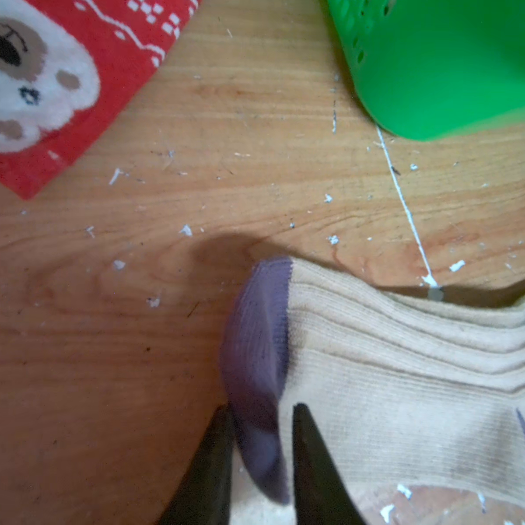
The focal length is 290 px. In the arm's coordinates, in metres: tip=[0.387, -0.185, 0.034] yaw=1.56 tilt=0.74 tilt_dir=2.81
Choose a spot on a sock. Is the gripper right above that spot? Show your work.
Sock: at (450, 396)
Spot straight below the gripper: (257, 419)
Gap right in the picture: about 0.092 m
Gap up in the picture: about -0.001 m
Picture right, in the arm's axes = (cos(yaw), sin(yaw)) = (cos(1.56), sin(1.56)) = (0.011, 1.000)
Picture up, in the arm's axes = (-sin(yaw), cos(yaw)) = (-1.000, 0.011)
Move = gap right * picture right + gap up * picture up = 0.092 * (0.011, 1.000) + (-0.001) * (-1.000, 0.011) = (0.002, 0.092) m
Goal = tip + move = (0.387, -0.185) + (0.002, 0.092) = (0.389, -0.093) m
Length of the move = sqrt(0.002^2 + 0.092^2) = 0.092 m
Lined up (within 0.02 m)? 0.092 >= 0.02, so no
